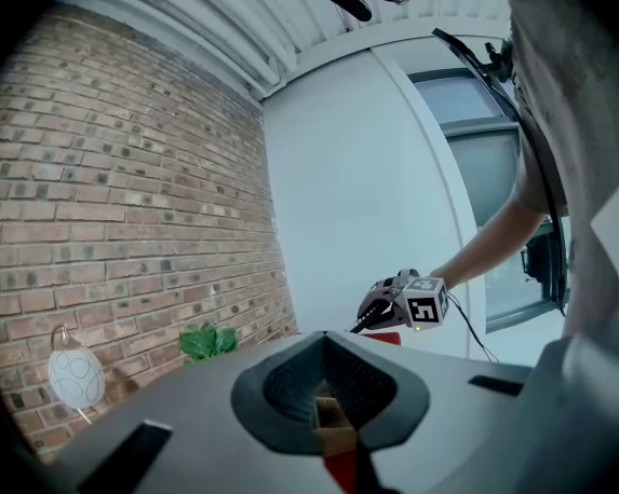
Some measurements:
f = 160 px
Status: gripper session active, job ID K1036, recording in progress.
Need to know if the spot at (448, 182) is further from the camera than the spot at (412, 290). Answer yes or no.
Yes
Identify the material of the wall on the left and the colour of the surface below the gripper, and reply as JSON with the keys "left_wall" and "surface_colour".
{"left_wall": "brick", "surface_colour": "grey"}
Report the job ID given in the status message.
Job ID K1036
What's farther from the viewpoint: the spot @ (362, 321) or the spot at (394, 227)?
spot at (394, 227)
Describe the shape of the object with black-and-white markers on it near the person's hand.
It is shaped like a cube.
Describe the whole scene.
A dark gripper is in the foreground over a grey surface, with a small wooden-looking item and something red visible at its jaws. On the right, a person reaches toward a device with a marker-covered cube on it. Behind are a brick wall, a plain pale wall and a window, with a green leafy plant and a white rounded object with circle patterns on the left.
